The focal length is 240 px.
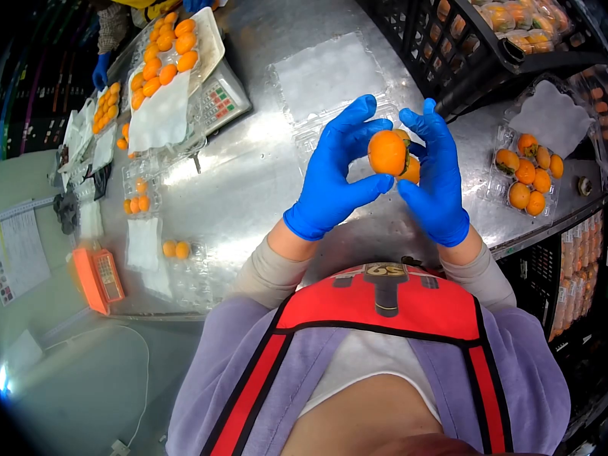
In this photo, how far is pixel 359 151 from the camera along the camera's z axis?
0.860ft

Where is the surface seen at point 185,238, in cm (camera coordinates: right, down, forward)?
(-32.2, 3.0, 58.0)

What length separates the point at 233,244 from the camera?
0.547 meters

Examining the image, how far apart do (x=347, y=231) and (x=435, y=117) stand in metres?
0.320

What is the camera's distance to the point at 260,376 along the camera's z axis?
178mm

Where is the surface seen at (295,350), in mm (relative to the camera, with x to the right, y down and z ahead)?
(-9, 113, 194)

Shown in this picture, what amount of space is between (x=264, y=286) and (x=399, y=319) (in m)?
0.185

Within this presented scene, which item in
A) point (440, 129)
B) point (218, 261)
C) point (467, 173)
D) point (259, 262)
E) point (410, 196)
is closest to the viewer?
point (440, 129)

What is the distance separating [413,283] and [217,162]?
1.581 feet

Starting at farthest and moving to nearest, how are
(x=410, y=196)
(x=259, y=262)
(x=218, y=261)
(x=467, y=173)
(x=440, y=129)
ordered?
1. (x=218, y=261)
2. (x=467, y=173)
3. (x=259, y=262)
4. (x=410, y=196)
5. (x=440, y=129)

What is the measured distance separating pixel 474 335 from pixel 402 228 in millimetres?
289

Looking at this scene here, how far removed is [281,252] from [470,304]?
0.238m

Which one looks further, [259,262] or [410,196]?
[259,262]

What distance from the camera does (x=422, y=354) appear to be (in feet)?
0.566

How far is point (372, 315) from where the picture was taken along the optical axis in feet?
0.688

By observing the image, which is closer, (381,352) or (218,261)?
(381,352)

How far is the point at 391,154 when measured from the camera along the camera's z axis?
0.688 feet

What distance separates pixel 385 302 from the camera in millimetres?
222

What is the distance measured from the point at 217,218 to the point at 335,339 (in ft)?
1.437

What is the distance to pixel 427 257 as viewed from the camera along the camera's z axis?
43.2 cm

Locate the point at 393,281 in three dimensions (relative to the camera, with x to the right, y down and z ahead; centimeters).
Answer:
(10.6, 6.4, 26.0)

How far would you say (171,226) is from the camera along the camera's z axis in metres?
0.582

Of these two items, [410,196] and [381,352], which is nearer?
[381,352]
